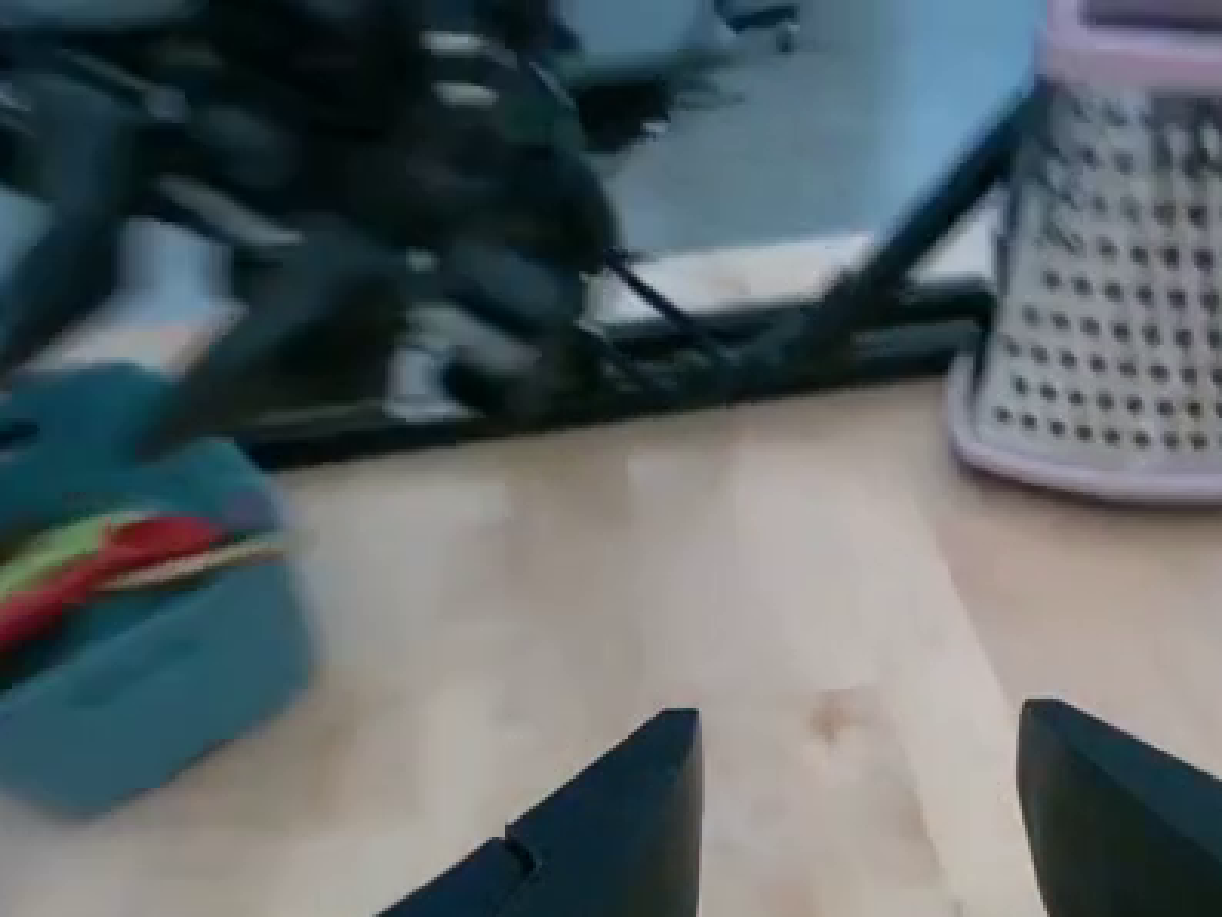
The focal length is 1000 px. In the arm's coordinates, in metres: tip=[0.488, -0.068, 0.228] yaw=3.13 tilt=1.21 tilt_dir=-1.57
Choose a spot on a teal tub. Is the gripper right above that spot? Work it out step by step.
Teal tub: at (106, 666)
Spot straight below the gripper: below the picture
Gap right in the picture ≈ -0.243 m
Gap up in the picture ≈ 0.164 m
Picture right, in the arm's axes = (cos(yaw), sin(yaw)) = (cos(3.13), sin(3.13)) = (-1.000, 0.012)
Picture up, in the arm's axes = (-sin(yaw), cos(yaw)) = (-0.012, -1.000)
Move = gap right · picture right + gap up · picture up = -0.243 · (-1.000, 0.012) + 0.164 · (-0.012, -1.000) = (0.241, -0.167) m
New position = tip + move = (0.488, -0.068) + (0.241, -0.167) = (0.729, -0.235) m
Distance to move = √(0.241² + (-0.167)²) = 0.293 m
Lined up (within 0.02 m)? 0.293 ≥ 0.02, so no
